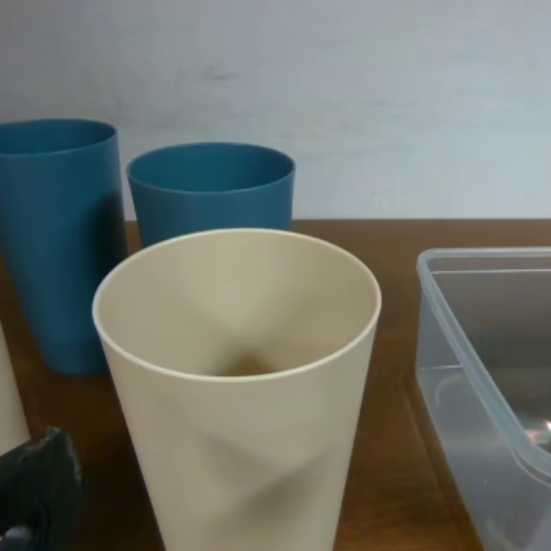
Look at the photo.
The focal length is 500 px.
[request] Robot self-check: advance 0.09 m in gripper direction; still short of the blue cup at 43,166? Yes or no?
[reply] yes
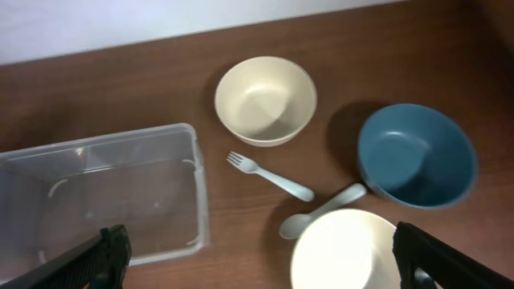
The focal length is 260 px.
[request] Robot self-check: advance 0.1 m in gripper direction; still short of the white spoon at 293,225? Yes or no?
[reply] yes
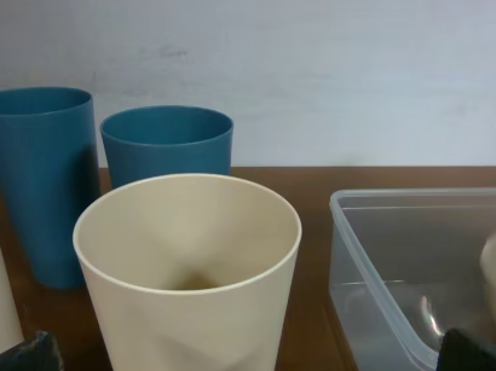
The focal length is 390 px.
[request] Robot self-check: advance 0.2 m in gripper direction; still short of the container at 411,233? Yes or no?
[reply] yes
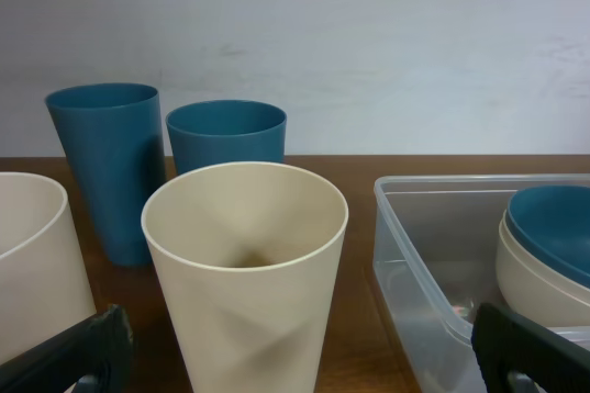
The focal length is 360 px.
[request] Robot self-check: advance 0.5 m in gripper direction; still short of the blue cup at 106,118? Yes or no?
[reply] no
